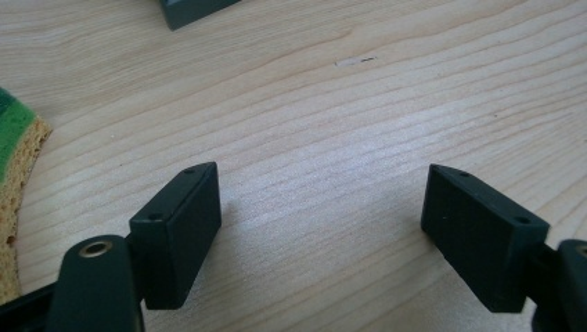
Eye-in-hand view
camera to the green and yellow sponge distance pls About 11.2 cm.
